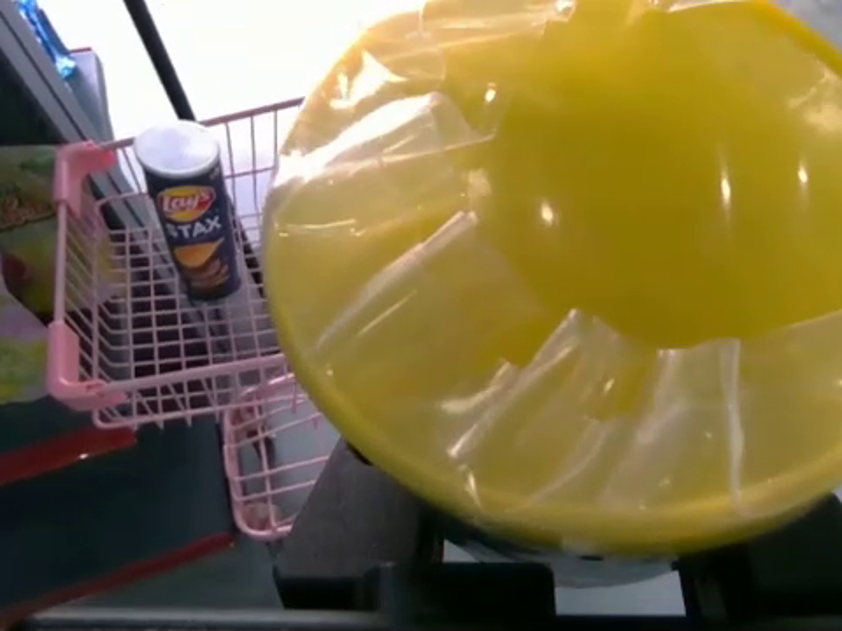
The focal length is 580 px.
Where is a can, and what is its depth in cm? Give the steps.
Position in the image: (176, 146)
Opposite edges: (160, 222), (228, 199)
Apparent span = sqrt((228 - 160)**2 + (222 - 199)**2) = 72 px
Physical span ~ 6.5 cm
Depth = focal length * physical span / apparent span = 580 * 6.5 / 72 = 52.4 cm
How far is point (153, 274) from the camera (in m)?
0.71
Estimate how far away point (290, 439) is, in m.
1.18
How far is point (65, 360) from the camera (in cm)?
48.4
